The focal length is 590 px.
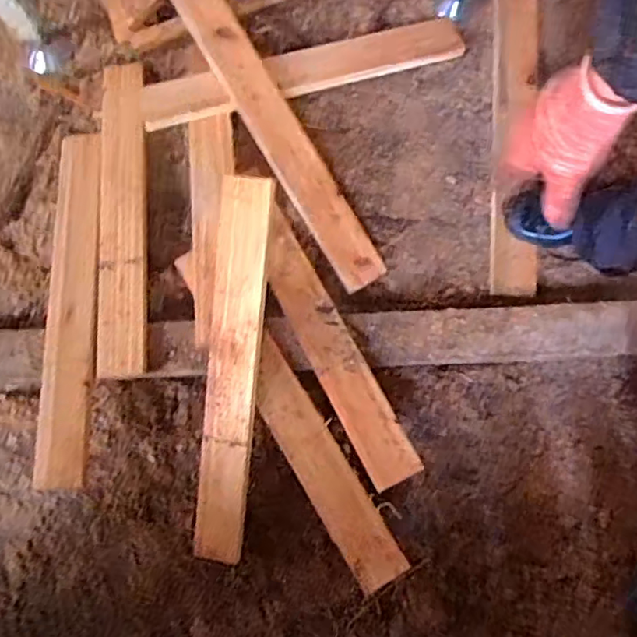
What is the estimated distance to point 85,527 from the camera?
810 mm

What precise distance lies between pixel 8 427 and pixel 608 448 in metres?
0.844

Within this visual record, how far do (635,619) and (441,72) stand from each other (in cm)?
82.3

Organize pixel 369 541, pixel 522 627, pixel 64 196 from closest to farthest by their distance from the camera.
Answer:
pixel 369 541 < pixel 522 627 < pixel 64 196

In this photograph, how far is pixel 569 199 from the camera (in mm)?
466

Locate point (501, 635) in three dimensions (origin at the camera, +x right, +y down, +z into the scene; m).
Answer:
(0.241, 0.417, 0.769)

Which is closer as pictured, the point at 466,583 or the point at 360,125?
the point at 466,583

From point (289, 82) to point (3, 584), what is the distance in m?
0.814

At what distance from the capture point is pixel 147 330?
0.800m

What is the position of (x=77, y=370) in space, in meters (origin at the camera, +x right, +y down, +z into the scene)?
(-0.321, 0.069, 0.780)

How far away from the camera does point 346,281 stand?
831 millimetres

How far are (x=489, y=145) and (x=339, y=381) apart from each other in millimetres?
443

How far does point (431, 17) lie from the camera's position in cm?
94.6

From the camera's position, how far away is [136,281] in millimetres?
819

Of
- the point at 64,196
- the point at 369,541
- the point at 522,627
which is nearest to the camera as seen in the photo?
the point at 369,541

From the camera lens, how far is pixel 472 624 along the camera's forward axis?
77.0cm

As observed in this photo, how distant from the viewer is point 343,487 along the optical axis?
2.358ft

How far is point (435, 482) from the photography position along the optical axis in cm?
80.0

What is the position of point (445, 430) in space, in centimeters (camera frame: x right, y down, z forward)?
(17.6, 15.5, 81.1)

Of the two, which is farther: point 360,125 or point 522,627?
point 360,125

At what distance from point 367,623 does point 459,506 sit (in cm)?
19.7

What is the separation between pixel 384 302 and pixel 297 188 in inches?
7.99
